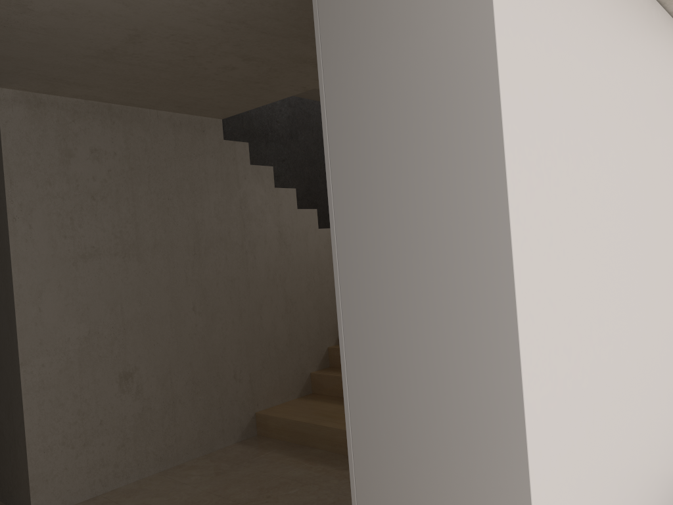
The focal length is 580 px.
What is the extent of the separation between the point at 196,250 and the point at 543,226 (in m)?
3.14

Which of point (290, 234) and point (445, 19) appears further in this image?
point (290, 234)

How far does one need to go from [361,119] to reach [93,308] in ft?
8.68

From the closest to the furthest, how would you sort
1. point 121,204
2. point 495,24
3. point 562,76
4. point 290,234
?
point 495,24 → point 562,76 → point 121,204 → point 290,234

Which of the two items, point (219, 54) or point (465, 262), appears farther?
point (219, 54)

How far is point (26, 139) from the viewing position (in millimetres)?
3447

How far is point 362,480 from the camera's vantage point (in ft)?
5.95

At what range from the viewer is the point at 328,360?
5.30 metres

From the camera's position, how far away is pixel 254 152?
19.1 ft

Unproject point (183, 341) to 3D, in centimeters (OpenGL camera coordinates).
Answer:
(-110, -64, -417)

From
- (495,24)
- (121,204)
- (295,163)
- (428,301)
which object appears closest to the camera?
(495,24)

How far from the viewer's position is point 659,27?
9.16 ft

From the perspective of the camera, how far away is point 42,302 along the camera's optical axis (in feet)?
11.4

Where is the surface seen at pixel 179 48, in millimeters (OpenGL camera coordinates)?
(-801, 1035, -2964)

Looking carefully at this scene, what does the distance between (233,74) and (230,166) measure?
3.96ft

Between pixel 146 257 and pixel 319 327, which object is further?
pixel 319 327

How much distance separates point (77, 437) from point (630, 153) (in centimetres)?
339

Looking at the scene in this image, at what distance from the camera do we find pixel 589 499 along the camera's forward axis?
175 centimetres

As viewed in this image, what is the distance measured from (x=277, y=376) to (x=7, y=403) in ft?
6.54

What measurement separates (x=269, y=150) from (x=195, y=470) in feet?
10.6

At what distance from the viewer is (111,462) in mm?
3724

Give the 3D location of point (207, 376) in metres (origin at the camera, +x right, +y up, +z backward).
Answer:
(-0.95, -0.92, -4.31)

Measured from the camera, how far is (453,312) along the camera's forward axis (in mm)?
1567
